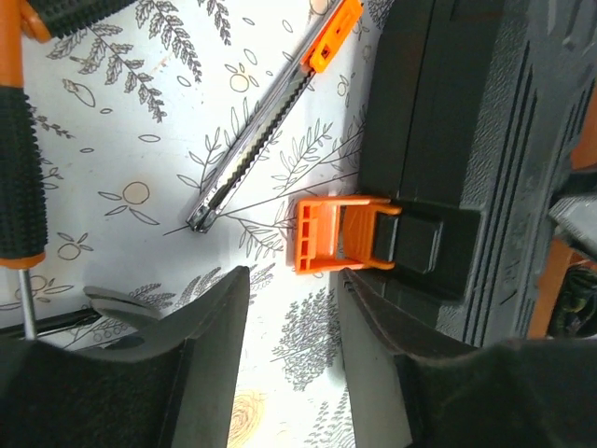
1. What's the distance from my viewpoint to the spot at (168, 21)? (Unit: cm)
~12 cm.
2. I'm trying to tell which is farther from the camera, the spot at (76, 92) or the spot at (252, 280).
The spot at (252, 280).
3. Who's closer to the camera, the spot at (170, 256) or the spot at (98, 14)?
The spot at (98, 14).
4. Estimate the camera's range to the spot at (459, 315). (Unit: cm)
~17 cm.
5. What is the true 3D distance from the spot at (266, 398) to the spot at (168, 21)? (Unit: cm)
~18 cm.
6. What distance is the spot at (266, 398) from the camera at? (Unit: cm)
~19 cm.
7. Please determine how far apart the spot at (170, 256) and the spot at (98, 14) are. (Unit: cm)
~8 cm.
